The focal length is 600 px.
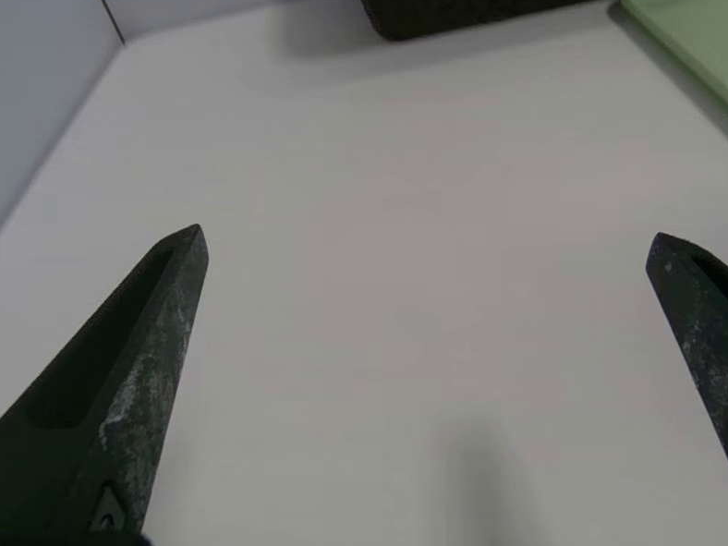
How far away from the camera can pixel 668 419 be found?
0.19 metres

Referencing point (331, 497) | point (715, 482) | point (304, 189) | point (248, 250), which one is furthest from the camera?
point (304, 189)

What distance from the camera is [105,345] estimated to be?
9.1cm

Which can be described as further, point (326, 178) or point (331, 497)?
point (326, 178)

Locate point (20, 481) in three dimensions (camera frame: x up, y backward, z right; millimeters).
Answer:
(-24, -69, -39)

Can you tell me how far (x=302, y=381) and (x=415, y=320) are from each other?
52 millimetres

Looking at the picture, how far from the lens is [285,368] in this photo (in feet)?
0.80

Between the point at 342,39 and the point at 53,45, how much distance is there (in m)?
0.23

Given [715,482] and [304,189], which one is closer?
[715,482]

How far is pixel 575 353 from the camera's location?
0.709 ft

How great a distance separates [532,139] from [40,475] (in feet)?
0.98

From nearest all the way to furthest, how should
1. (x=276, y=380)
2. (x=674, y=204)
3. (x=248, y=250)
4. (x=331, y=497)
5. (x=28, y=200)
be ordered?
(x=331, y=497)
(x=276, y=380)
(x=674, y=204)
(x=248, y=250)
(x=28, y=200)

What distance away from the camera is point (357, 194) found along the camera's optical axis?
0.32 m

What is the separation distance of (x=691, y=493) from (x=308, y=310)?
15.9cm

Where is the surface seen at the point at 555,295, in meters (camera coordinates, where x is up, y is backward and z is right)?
(-0.009, -0.238, 0.077)

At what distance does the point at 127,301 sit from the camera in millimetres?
100

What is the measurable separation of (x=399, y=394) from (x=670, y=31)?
0.29 m

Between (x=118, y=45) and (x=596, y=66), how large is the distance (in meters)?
0.46

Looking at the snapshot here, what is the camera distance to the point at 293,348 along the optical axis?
0.817 feet

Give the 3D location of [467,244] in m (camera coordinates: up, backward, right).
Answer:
(0.013, -0.272, 0.047)

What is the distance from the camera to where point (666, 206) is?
26.0 centimetres

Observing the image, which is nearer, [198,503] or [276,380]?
[198,503]

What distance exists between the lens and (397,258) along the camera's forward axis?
10.83 inches
